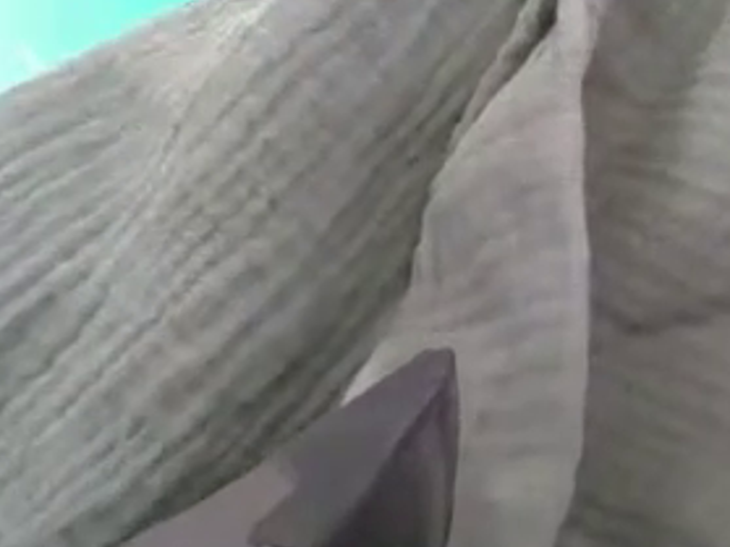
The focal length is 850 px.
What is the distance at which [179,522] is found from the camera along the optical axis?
0.068 m

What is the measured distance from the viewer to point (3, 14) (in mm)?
199

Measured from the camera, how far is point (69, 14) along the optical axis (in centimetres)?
19.6

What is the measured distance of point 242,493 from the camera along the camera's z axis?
7.2 cm

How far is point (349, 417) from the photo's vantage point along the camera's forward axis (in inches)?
3.36

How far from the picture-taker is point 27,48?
0.195m

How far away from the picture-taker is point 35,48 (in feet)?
0.639

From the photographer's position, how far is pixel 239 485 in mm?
73
